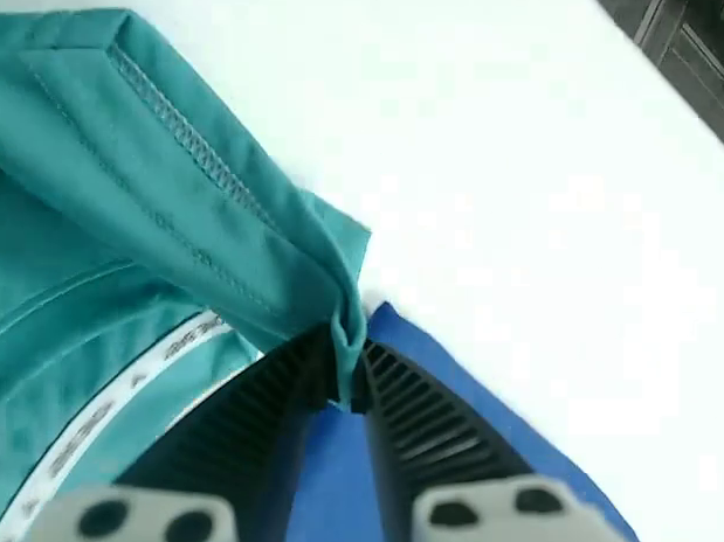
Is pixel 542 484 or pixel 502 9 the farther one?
pixel 502 9

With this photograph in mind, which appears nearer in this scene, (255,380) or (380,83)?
(255,380)

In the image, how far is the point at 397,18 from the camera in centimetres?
21.1

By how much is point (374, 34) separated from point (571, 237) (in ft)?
0.411

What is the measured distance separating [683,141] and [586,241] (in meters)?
0.087

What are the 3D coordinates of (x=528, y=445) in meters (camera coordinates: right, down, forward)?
(0.070, 0.074, 0.223)

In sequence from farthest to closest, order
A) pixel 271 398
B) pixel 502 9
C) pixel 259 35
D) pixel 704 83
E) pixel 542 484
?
1. pixel 704 83
2. pixel 502 9
3. pixel 259 35
4. pixel 271 398
5. pixel 542 484

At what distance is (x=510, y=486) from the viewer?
0.256 ft

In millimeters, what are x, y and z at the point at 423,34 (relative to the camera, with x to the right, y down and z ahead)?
(25, -97, 215)

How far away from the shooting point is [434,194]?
217 millimetres

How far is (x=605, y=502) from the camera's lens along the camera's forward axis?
0.778ft

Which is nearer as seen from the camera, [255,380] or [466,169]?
[255,380]

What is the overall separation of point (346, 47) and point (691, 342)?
22.5 cm

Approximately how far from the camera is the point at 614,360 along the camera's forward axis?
0.820ft

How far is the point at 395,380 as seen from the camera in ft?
0.372

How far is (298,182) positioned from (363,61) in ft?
0.183

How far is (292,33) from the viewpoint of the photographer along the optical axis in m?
0.195

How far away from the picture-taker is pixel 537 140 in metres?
0.236

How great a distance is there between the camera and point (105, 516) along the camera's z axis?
72 millimetres

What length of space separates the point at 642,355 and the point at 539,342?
6.3 centimetres

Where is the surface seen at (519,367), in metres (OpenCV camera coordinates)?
(0.069, 0.042, 0.230)

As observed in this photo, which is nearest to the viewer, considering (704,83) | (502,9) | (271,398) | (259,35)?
(271,398)
